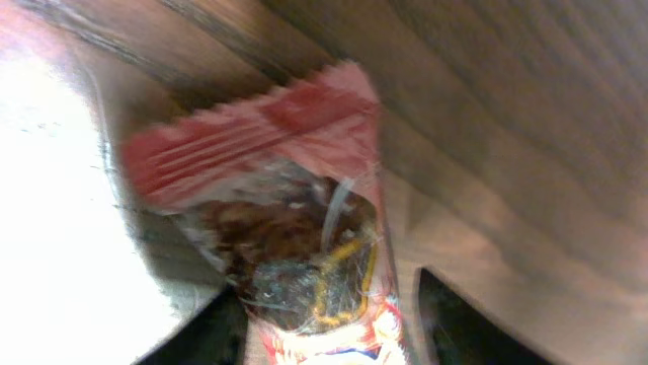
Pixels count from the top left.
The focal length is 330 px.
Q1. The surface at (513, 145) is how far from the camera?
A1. 4.4 in

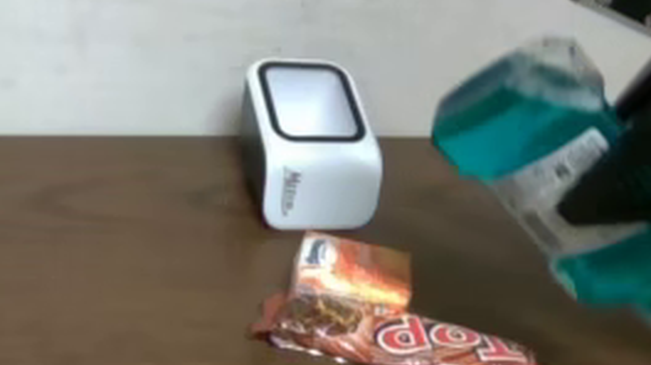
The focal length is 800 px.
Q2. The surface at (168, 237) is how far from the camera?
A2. 21.7 in

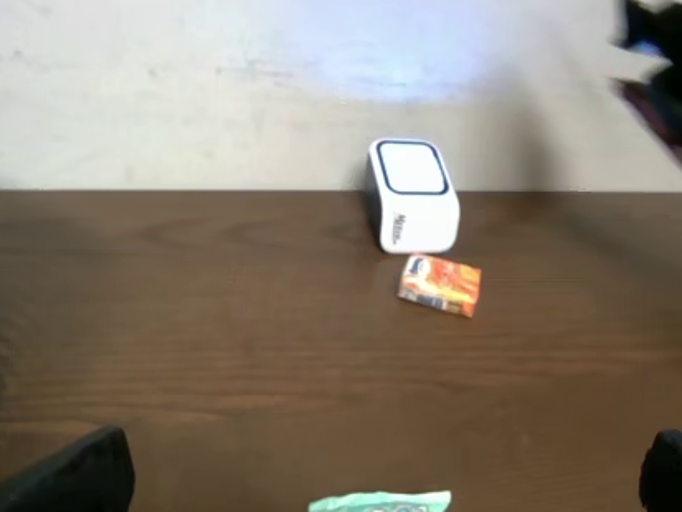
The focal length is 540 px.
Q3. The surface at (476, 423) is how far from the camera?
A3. 15.9 in

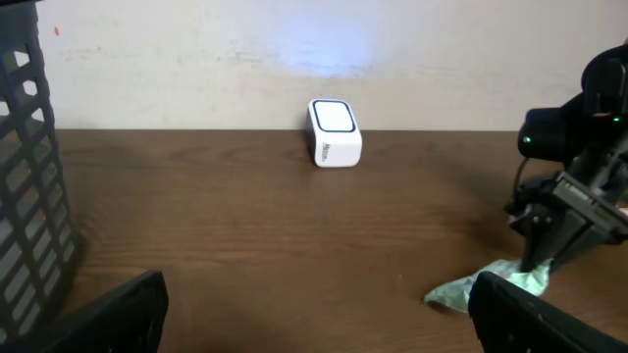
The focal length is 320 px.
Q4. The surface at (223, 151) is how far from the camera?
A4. 23.3 in

